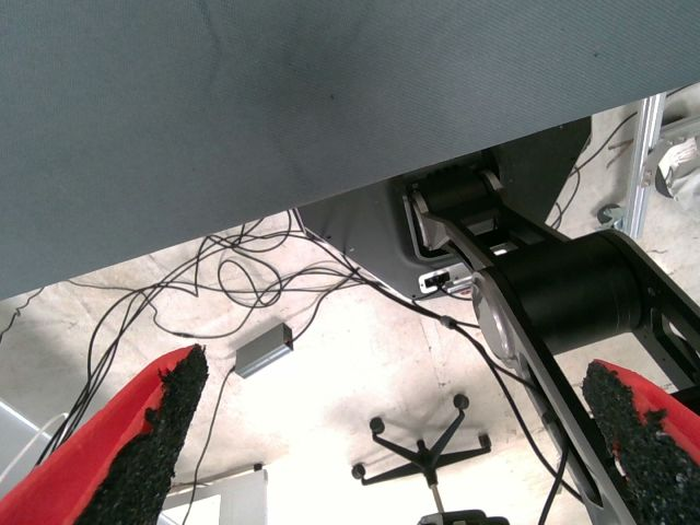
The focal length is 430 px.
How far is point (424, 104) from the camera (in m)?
0.171
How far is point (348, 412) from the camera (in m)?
1.813
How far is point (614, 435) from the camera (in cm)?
8.7
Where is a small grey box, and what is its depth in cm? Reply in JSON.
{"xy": [268, 347], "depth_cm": 141.8}
